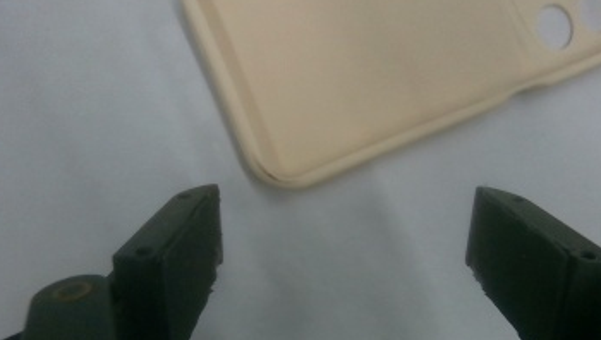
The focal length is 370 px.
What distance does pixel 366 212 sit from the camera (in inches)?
5.23

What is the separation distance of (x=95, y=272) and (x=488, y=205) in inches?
4.76

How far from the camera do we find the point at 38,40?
0.394 ft

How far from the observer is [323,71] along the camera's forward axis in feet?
0.431

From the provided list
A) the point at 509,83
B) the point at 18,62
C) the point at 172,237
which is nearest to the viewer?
the point at 172,237

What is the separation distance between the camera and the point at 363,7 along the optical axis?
0.133m

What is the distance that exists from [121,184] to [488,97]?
5.29 inches

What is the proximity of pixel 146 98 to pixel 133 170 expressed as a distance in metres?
0.024

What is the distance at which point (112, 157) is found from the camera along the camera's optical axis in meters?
0.123

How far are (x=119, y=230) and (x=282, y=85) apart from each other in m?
0.073

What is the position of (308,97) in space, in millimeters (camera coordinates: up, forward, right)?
(25, 131, 3)

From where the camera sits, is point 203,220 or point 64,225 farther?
point 64,225

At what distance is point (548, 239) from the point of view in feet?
0.228

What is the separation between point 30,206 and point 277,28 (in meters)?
0.099

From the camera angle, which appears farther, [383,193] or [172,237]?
[383,193]

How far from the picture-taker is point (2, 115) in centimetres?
11.9

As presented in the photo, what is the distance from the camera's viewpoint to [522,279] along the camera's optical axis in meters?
0.076

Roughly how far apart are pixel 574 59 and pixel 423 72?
0.061m

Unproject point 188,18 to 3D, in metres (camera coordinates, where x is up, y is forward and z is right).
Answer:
(0.050, 0.126, -0.037)

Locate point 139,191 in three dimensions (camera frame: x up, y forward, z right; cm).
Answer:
(-0.7, 12.4, -5.3)

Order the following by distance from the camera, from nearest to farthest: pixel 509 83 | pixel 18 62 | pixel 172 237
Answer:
pixel 172 237 → pixel 18 62 → pixel 509 83

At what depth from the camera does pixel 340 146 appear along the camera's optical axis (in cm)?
13.2

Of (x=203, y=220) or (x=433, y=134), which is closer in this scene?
(x=203, y=220)
